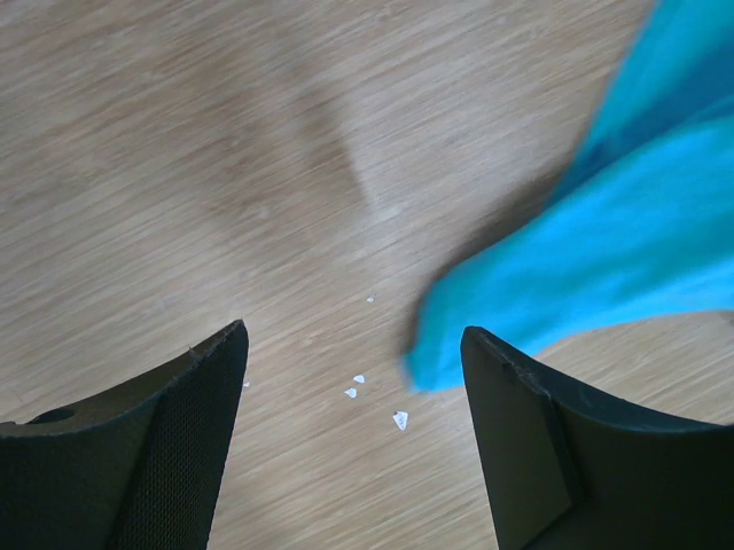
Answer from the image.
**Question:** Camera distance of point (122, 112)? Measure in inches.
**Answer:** 7

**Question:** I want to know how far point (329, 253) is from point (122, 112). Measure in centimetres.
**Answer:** 11

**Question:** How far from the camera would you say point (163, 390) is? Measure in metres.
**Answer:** 0.09

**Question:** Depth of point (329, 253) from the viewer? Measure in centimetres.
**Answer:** 22

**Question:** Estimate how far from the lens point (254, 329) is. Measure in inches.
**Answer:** 9

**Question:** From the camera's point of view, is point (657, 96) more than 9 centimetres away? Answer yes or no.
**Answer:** Yes.

